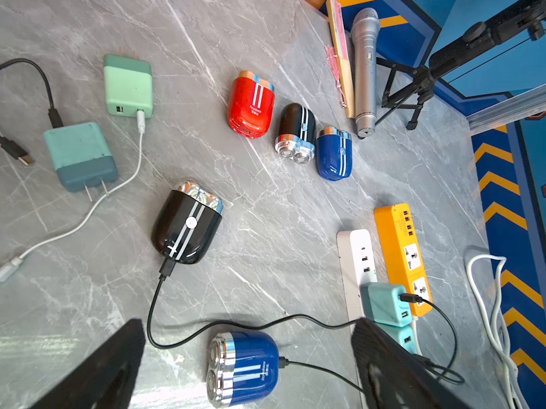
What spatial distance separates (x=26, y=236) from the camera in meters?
0.164

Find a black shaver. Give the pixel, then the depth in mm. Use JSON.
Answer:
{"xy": [186, 223], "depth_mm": 203}

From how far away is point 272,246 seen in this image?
286mm

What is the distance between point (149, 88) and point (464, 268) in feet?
2.151

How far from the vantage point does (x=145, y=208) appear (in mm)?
215

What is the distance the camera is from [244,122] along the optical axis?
0.263 meters

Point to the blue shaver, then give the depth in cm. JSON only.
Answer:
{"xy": [242, 368], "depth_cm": 20.9}

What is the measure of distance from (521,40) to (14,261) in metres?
0.864

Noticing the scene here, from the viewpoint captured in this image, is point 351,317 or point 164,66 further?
point 351,317

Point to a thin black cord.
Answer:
(322, 369)

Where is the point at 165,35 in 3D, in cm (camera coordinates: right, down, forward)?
(-12.7, -18.7, 25.5)

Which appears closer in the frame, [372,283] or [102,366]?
[102,366]

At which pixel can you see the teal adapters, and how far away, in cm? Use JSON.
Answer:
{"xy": [385, 305], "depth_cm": 28.7}

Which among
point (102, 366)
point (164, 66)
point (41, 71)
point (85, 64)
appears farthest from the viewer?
point (164, 66)

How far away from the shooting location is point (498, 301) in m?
0.573

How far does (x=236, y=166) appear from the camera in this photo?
27.8cm

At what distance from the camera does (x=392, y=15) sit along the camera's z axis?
1.523ft

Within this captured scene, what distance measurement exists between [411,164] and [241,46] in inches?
15.39

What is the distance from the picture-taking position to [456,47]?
36.2cm

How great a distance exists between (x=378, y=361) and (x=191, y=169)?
0.732 feet

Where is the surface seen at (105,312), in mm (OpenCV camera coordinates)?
(-145, 87, 185)

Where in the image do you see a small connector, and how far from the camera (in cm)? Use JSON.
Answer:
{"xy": [168, 268], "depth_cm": 20.1}

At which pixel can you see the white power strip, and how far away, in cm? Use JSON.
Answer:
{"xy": [355, 262], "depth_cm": 32.3}
